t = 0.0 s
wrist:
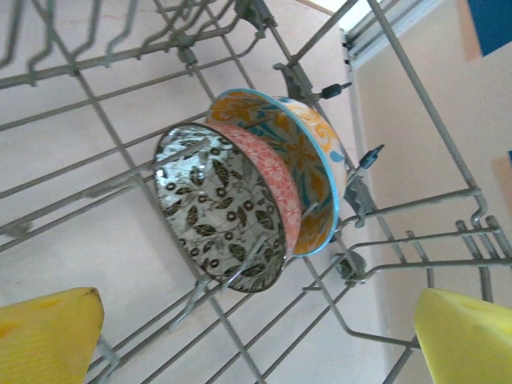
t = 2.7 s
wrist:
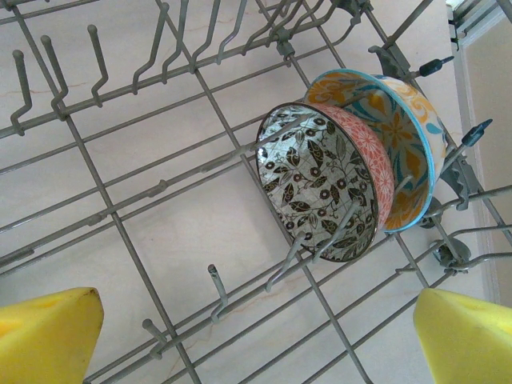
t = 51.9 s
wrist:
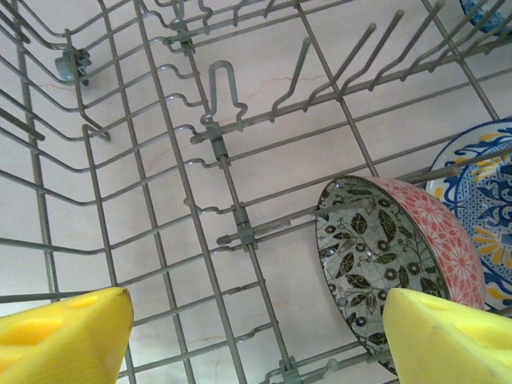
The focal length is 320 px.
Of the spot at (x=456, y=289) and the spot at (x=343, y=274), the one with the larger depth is the spot at (x=343, y=274).
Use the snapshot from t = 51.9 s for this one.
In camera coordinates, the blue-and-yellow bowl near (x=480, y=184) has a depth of 225 millimetres.
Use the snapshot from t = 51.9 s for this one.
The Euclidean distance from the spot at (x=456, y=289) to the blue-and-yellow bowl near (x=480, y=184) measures 133 millimetres.
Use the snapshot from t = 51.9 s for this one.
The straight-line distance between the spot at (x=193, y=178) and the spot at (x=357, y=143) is 144 millimetres.
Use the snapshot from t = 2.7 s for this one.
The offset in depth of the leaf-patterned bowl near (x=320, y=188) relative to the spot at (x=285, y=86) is -54 millimetres.
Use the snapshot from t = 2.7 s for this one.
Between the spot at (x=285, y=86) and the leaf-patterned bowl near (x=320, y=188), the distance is 122 millimetres.
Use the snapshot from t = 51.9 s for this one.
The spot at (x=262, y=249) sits 257 millimetres from the camera.
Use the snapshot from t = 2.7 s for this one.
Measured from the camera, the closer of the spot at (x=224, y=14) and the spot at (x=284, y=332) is the spot at (x=284, y=332).
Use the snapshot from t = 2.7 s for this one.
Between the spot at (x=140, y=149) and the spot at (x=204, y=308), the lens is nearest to the spot at (x=204, y=308).
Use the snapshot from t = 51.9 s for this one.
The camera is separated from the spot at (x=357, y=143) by 269 millimetres.
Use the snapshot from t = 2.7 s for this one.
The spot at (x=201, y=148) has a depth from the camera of 288 millimetres.
